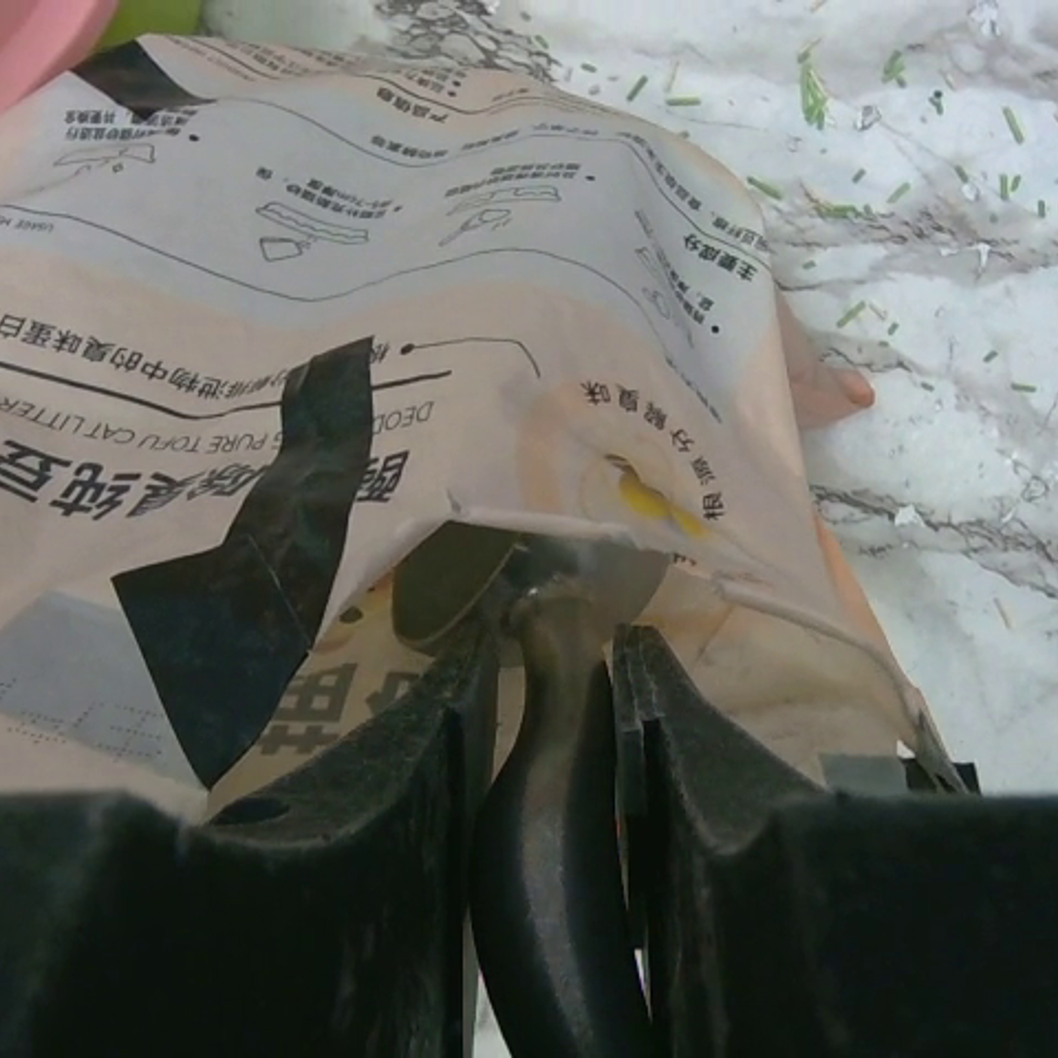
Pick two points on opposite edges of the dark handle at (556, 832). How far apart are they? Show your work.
True span ≈ 1.6 cm
Edges: (475, 843), (612, 825)
Apparent span = √((612 - 475)² + (843 - 825)²) = 138 px
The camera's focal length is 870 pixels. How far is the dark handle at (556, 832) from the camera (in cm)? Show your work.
Depth = focal length × true span / apparent span = 870 × 1.6 / 138 = 10.1 cm
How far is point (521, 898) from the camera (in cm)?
9.2
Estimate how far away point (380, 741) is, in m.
0.093
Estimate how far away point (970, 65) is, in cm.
27.5
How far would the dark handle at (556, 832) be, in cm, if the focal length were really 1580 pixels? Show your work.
Depth = focal length × true span / apparent span = 1580 × 1.6 / 138 = 18.3 cm
